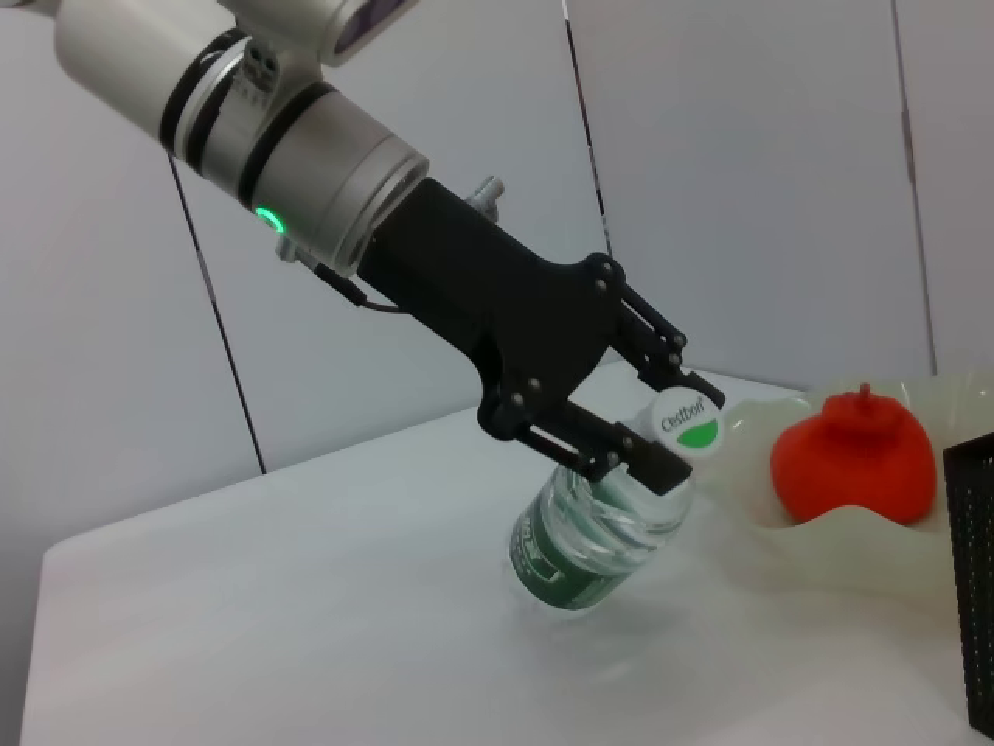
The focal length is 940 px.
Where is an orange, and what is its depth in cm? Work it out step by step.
Pixel: (853, 457)
Edges: (852, 505), (854, 391)
Apparent size = sqrt((854 - 852)^2 + (505 - 391)^2) = 114 px
Physical size ≈ 6.3 cm
Distance = focal length * physical size / apparent size = 940 * 6.3 / 114 = 51.9 cm
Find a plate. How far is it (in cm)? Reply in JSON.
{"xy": [870, 536], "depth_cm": 47.4}
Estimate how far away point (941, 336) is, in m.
0.648
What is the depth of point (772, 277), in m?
0.784
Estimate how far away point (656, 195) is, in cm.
89.7
